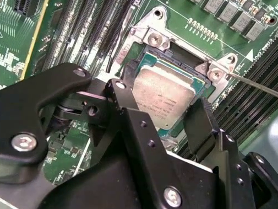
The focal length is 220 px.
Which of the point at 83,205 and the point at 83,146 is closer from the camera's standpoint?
the point at 83,205

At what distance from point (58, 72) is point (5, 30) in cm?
6.5

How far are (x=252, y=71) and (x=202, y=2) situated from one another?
0.06 metres

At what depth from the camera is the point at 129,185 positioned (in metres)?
0.07

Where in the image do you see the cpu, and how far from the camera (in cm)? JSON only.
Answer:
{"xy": [161, 99], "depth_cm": 15.0}

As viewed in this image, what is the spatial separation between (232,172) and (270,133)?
10.0cm

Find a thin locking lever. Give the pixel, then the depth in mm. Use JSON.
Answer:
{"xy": [276, 93], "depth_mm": 103}

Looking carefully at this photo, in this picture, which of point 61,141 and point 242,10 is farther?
point 61,141

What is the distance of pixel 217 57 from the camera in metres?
0.14

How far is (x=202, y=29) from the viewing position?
5.12 inches

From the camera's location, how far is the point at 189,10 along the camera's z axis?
0.410 feet

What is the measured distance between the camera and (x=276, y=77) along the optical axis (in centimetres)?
14.3

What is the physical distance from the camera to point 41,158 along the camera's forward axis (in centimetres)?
6.3

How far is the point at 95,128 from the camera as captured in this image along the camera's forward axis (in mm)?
112

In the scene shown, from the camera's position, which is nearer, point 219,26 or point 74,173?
point 219,26

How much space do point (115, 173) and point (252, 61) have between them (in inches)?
4.68

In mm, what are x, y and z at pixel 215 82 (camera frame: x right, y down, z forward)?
(51, -15, 144)

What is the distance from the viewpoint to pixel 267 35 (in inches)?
5.16

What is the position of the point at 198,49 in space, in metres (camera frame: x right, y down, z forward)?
(0.038, -0.035, 0.137)
